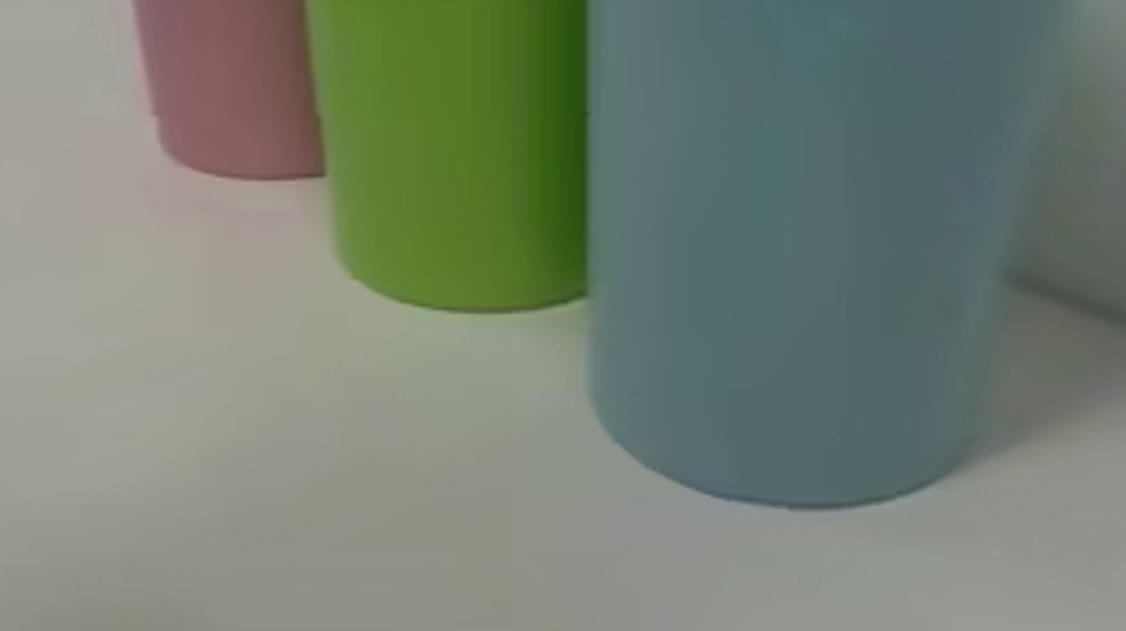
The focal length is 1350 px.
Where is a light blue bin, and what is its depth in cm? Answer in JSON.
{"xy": [817, 73], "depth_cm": 38.9}
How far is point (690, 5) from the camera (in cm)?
39.4
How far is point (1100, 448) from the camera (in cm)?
49.7
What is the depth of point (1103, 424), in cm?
51.0
